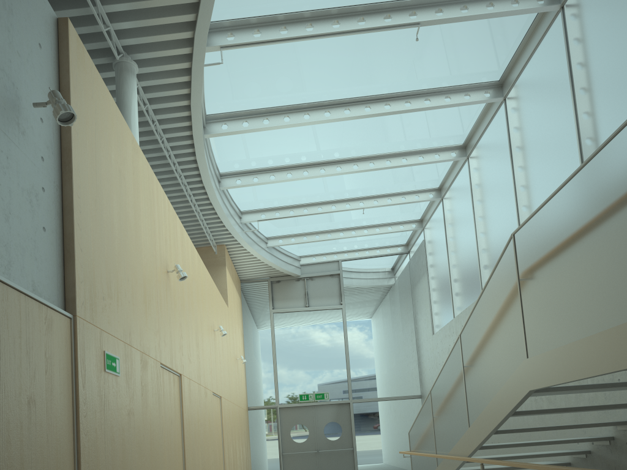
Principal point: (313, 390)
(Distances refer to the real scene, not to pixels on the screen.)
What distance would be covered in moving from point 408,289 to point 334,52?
8.34 metres

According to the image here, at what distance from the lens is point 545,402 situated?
7.02m

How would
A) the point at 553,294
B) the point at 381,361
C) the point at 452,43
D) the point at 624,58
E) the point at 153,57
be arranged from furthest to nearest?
the point at 381,361
the point at 452,43
the point at 153,57
the point at 624,58
the point at 553,294

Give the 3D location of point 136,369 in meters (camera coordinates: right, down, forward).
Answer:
(-1.53, -0.18, 4.49)

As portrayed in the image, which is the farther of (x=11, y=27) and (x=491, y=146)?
(x=491, y=146)

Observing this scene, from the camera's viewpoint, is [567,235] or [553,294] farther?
[553,294]

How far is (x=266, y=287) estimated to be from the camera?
14.3 meters

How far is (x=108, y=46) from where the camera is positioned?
528 centimetres

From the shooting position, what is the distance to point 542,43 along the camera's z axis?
6530mm

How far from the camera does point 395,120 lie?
326 inches

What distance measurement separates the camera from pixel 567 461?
6541 mm

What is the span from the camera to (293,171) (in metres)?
9.32

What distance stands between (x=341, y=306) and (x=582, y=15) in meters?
9.09

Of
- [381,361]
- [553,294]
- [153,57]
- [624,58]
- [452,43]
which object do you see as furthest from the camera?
[381,361]

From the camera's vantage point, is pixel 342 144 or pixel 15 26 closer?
pixel 15 26

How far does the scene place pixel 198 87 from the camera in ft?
19.8

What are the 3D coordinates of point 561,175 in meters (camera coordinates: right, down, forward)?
(3.00, -2.60, 6.30)

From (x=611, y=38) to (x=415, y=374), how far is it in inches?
375

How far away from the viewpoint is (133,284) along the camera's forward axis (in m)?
4.56

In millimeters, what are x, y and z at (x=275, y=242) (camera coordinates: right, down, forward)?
(-934, -3614, 12697)

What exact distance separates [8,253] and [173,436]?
328 centimetres

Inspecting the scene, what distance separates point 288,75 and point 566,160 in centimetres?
369

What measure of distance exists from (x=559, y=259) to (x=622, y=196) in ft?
2.28
